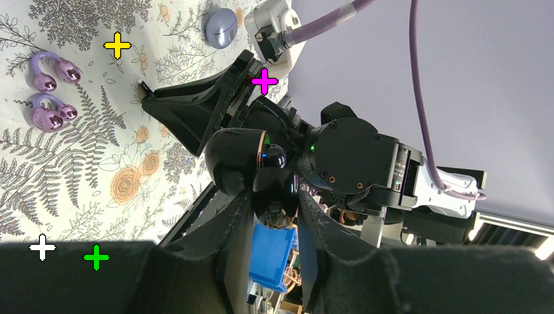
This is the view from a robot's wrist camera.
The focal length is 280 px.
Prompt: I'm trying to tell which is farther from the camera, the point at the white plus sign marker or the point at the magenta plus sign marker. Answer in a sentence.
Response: The point at the magenta plus sign marker sits farther back.

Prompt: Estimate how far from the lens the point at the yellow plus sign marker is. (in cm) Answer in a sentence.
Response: It's about 25.5 cm away.

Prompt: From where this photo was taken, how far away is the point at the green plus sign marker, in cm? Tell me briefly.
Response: 3.3 cm, roughly.

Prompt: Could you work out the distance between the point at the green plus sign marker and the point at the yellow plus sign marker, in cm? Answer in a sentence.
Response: I get 28.1 cm.

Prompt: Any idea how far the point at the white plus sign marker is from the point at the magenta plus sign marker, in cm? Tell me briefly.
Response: Somewhere around 21.1 cm.

